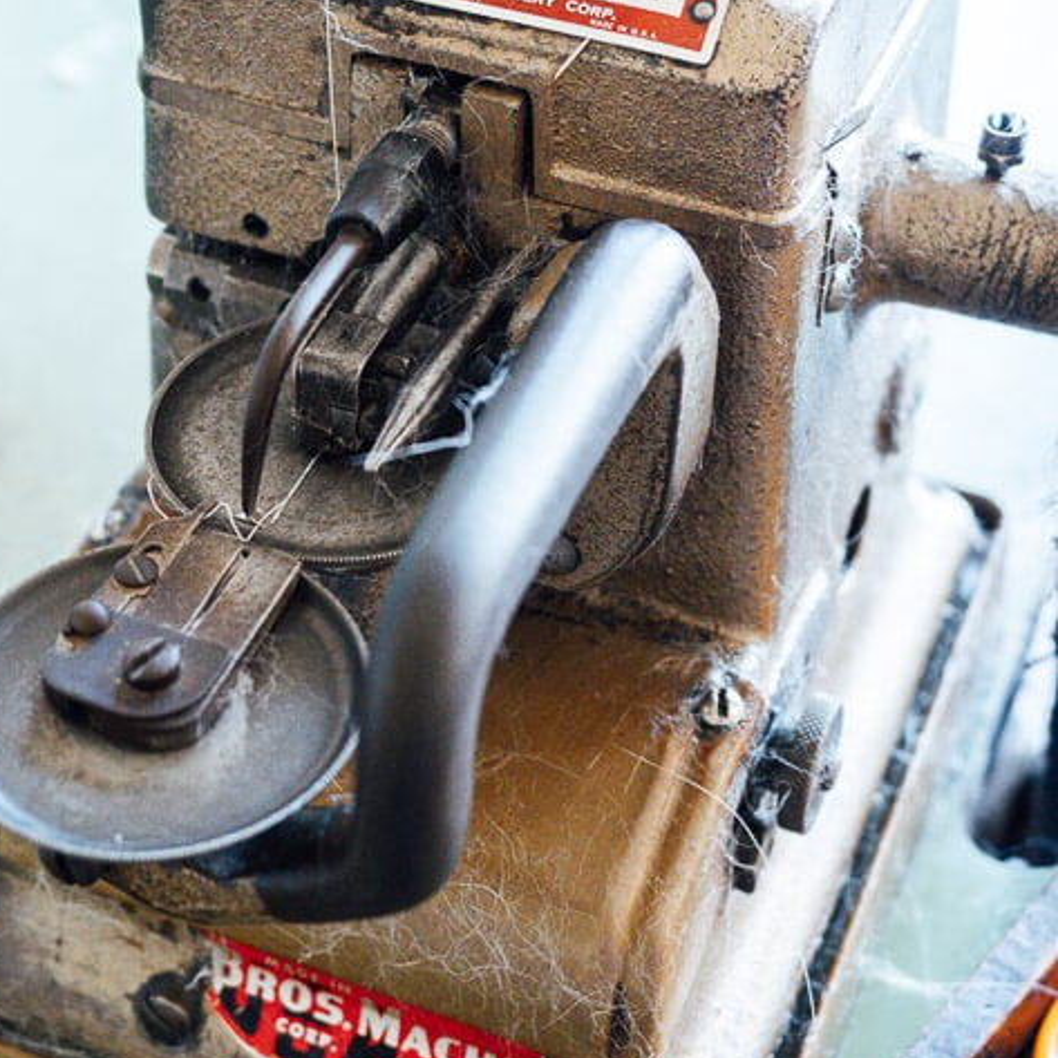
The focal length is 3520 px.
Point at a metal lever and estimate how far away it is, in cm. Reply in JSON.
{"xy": [488, 575], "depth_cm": 44.1}
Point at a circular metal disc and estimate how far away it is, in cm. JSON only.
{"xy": [146, 786], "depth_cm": 46.9}
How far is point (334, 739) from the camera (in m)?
0.47
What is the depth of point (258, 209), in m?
0.55
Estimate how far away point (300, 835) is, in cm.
46.8
